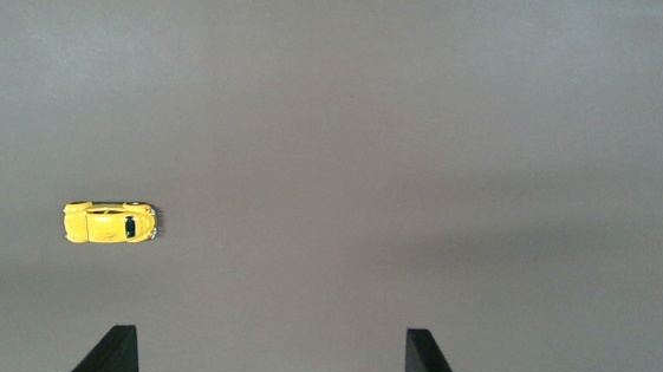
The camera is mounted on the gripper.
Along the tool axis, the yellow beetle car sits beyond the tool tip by 34.8cm.
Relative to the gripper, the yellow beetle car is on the left.
